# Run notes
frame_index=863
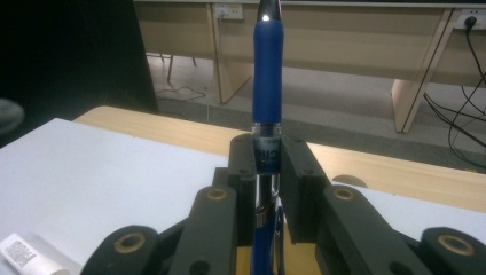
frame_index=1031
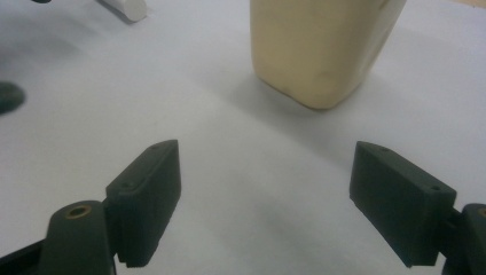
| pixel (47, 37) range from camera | 27.1 cm. |
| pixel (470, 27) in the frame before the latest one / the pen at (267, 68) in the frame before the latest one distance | 148.7 cm. |
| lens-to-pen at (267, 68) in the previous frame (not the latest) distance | 7.8 cm. |
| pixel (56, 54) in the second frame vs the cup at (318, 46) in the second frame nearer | The cup at (318, 46) in the second frame. |
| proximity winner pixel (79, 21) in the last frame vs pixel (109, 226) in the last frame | Pixel (109, 226) in the last frame. |
